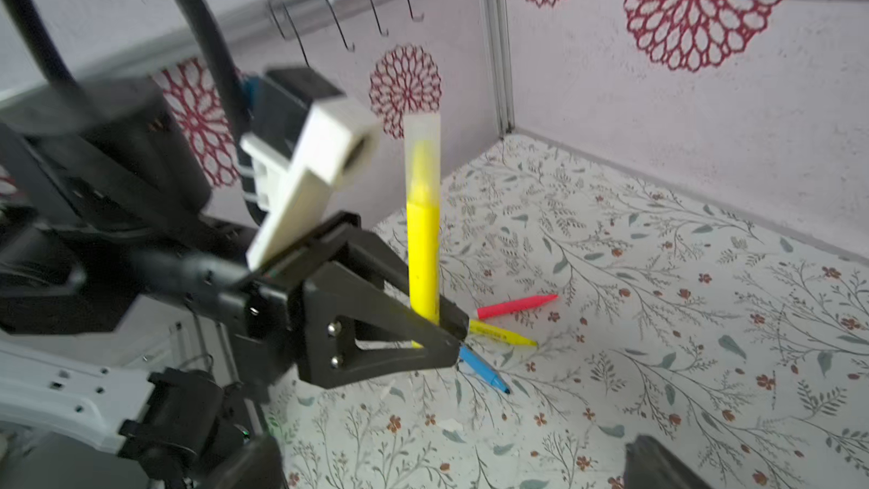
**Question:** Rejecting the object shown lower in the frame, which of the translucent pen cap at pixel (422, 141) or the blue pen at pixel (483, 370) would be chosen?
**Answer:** The translucent pen cap

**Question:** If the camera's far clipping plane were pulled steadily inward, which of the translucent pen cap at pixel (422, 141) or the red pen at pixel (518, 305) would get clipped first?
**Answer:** The red pen

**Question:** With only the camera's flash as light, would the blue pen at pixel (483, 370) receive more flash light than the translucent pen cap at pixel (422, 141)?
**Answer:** No

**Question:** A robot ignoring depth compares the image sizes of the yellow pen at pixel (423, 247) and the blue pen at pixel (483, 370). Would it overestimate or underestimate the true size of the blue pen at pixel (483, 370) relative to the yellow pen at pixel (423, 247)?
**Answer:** Underestimate

